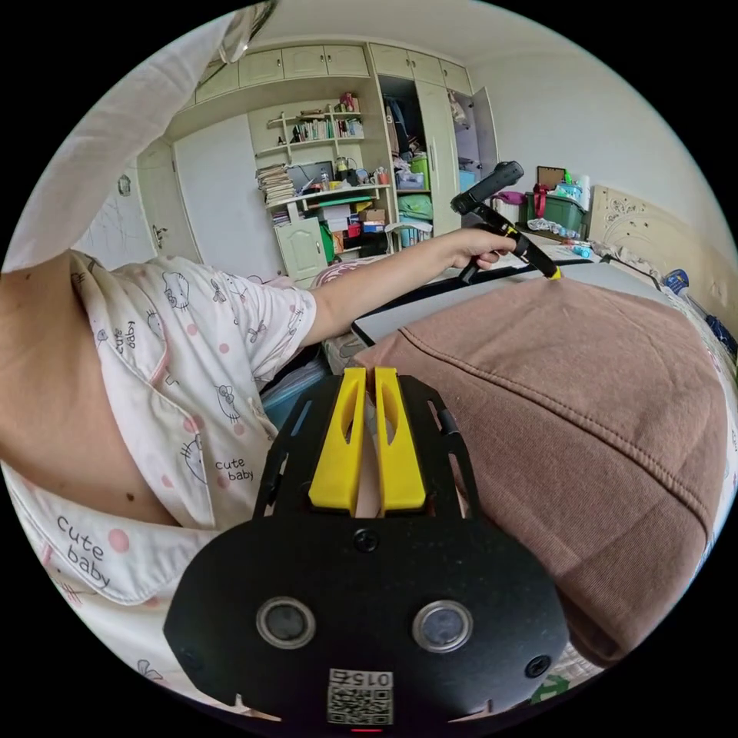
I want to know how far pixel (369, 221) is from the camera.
236 centimeters
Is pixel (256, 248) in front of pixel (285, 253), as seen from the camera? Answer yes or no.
no
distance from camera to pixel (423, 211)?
235 centimeters
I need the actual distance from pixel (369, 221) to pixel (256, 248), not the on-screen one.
162 centimeters
